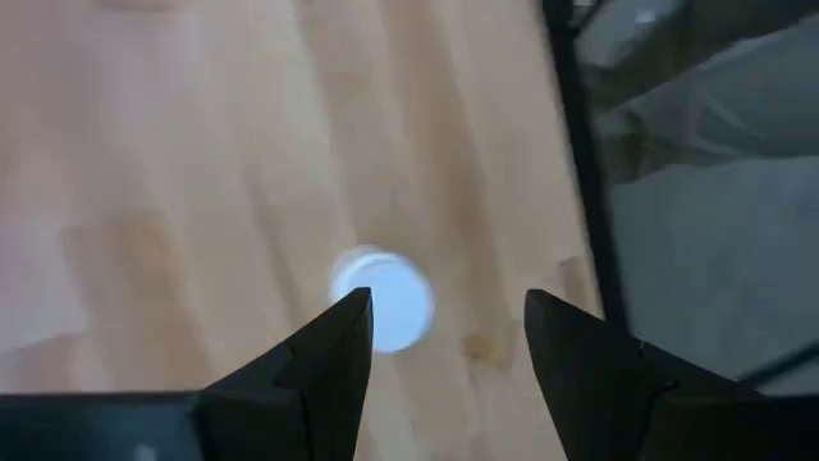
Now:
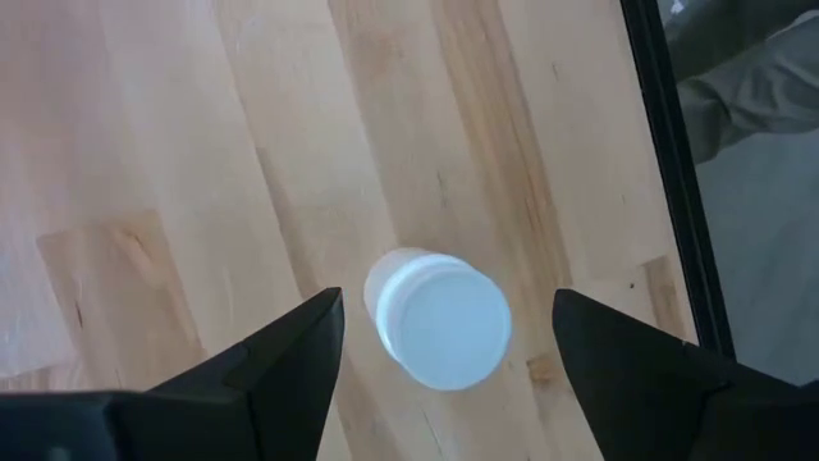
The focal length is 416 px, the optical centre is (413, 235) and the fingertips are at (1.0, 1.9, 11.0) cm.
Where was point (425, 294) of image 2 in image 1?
[371, 282]
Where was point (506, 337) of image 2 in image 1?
[431, 317]
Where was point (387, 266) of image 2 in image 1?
[345, 260]
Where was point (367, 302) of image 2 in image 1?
[331, 289]
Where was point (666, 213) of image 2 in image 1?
[581, 218]
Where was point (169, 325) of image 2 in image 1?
[168, 306]
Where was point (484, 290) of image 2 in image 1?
[411, 280]
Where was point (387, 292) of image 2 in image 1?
[342, 280]
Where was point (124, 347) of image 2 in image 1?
[130, 322]
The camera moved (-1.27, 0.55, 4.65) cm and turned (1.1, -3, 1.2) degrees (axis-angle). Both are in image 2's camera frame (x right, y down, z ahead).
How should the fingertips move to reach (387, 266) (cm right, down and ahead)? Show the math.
In image 1: (345, 260)
Lens distortion: small
With the camera's turn undone = (345, 260) rotated by (-1.1, 3, -1.2) degrees = (368, 269)
Disparity in x = 368 - 387 = -19 px
Pixels from centre = 368 - 413 = -45 px
Depth = (focal length * move right - pixels from centre * move ahead) / disparity = (416 * (-1.27) - (-45) * 4.65) / (-19) = (-528.32 - (-209.25)) / (-19) = -319.07 / (-19) = 16.8 cm
Right of the camera = (x - centre x) * depth / focal length = (387 - 413) * 16.8 / 416 = -1.1 cm
Down from the camera = (y - centre y) * depth / focal length = (266 - 235) * 16.8 / 416 = 1.3 cm
From the fingertips = (right, down, depth) - fingertips = (-1.1, 1.3, 16.8) - (1.0, 1.9, 11.0) = (-2.1, -0.6, 5.8) cm
Between the fingers? no
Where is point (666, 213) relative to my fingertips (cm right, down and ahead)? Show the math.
In image 1: (581, 218)
Lens distortion: small
With the camera's turn undone = (581, 218) rotated by (-1.1, 3, -1.2) degrees = (606, 222)
Disparity in x = 606 - 666 = -60 px
Pixels from centre = 606 - 413 = 193 px
Depth = (focal length * move right - pixels from centre * move ahead) / disparity = (416 * (-1.27) - 193 * 4.65) / (-60) = (-528.32 - 897.45) / (-60) = -1425.77 / (-60) = 23.8 cm
Right of the camera ~ 14.7 cm
Down from the camera ~ -1.3 cm
From the fingertips = (right, down, depth) - fingertips = (14.7, -1.3, 23.8) - (1.0, 1.9, 11.0) = (13.7, -3.2, 12.8) cm
Between the fingers? no
